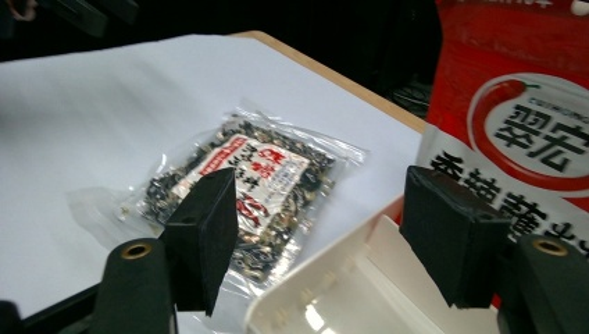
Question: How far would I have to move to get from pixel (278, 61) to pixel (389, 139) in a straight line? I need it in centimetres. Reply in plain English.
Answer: As the crow flies, pixel (278, 61) to pixel (389, 139) is 27.6 cm.

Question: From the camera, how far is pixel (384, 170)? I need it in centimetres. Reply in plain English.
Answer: The distance between the lens and pixel (384, 170) is 37.6 cm.

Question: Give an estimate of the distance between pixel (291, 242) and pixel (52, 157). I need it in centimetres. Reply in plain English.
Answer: A string stretched from pixel (291, 242) to pixel (52, 157) would measure 28.0 cm.

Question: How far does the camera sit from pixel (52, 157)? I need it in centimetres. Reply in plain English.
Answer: Pixel (52, 157) sits 32.8 cm from the camera.

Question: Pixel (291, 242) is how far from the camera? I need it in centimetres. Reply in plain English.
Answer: Relative to the camera, pixel (291, 242) sits at a depth of 27.1 cm.

